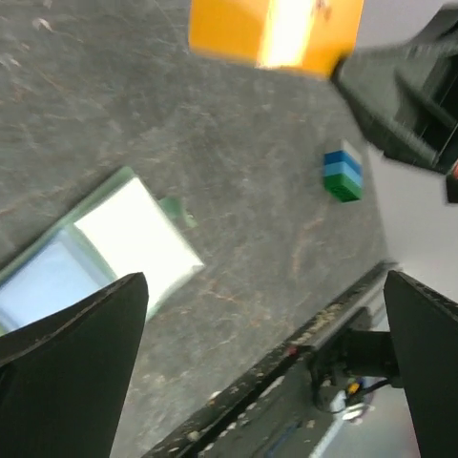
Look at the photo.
[request] Distance of the orange card from the lens?
A: 25 cm B: 15 cm
[reply] B
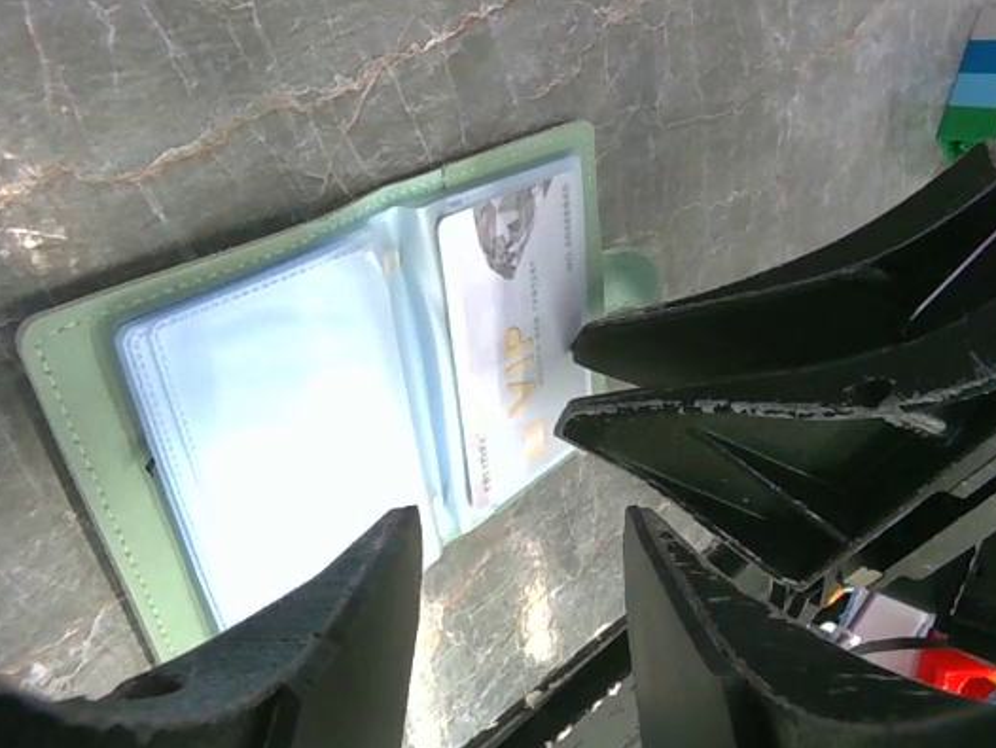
[request] Distance of the whitish-grey VIP card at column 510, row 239 from the lens?
A: 14 cm B: 9 cm C: 22 cm
[reply] C
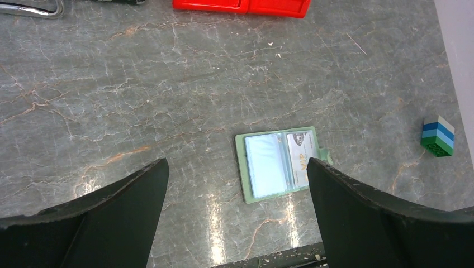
[request] Distance of the whitish-grey VIP card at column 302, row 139 from the lens?
A: 19 cm B: 41 cm C: 88 cm
[reply] B
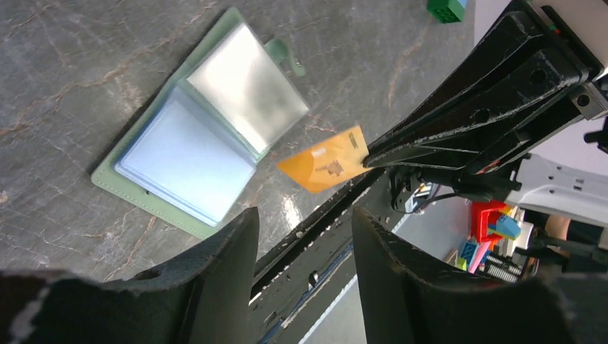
[request] Distance of the orange card from the lens?
A: 18 cm B: 8 cm
[reply] A
